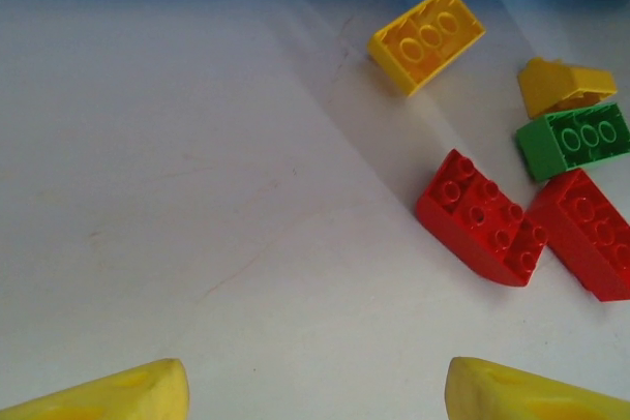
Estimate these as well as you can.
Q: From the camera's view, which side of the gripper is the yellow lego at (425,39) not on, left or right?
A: Left.
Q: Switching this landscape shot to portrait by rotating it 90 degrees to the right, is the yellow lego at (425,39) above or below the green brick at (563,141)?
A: Above.
